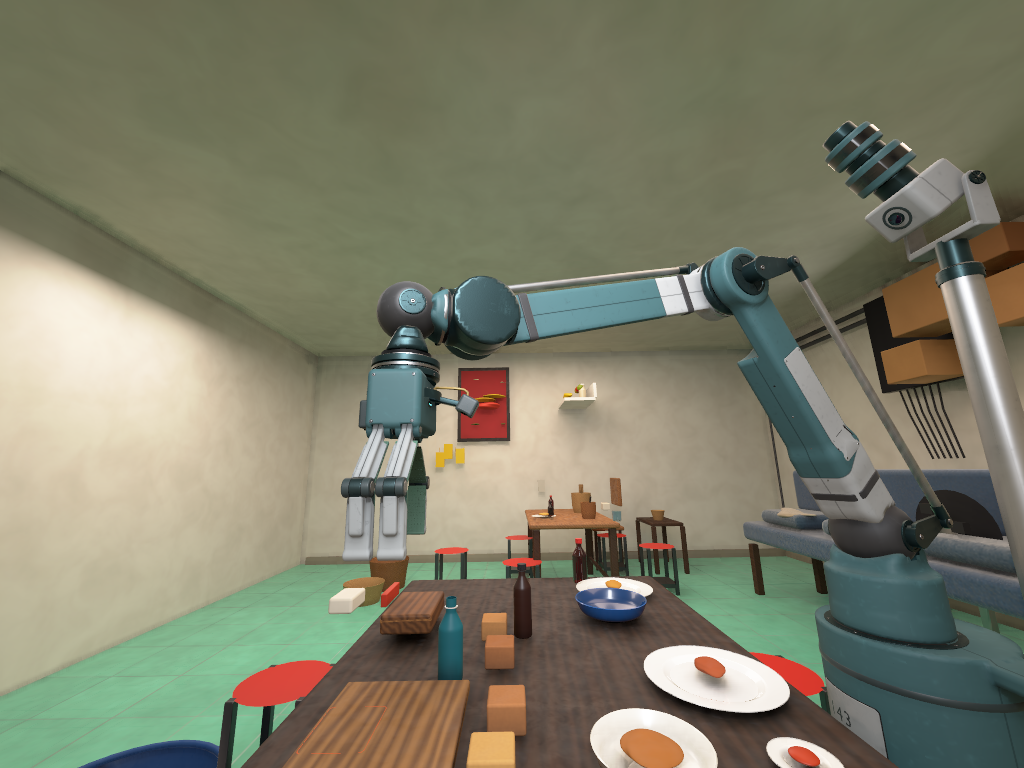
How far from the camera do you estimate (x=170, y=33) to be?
168.7 cm

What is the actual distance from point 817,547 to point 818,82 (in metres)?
3.15

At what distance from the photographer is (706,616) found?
344.3cm

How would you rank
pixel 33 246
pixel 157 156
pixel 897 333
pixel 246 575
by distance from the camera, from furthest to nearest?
pixel 246 575 > pixel 897 333 > pixel 33 246 > pixel 157 156

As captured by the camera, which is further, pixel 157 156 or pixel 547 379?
pixel 547 379

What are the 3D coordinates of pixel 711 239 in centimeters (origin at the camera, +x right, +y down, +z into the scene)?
(164.8, -119.4, 328.5)

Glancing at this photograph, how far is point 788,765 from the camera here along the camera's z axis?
60.1 cm

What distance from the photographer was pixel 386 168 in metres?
2.46

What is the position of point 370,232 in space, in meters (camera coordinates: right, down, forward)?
(-1.106, -1.184, 3.107)

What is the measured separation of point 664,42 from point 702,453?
545.3cm

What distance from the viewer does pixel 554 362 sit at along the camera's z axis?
20.794 feet

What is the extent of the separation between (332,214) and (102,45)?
1273 millimetres

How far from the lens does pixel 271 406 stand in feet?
16.73

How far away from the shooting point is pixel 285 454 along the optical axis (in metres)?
5.39

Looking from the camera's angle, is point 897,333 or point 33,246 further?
point 897,333

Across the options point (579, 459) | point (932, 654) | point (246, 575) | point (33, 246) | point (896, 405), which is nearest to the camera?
point (932, 654)

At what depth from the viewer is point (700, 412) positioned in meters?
6.16

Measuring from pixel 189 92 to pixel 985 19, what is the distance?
11.813ft

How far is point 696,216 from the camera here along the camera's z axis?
2.98 meters

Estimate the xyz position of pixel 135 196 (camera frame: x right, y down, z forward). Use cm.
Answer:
(-252.0, -125.5, 266.2)

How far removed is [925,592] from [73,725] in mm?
3619

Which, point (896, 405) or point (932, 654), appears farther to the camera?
point (896, 405)

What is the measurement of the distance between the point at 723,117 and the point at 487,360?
181.11 inches
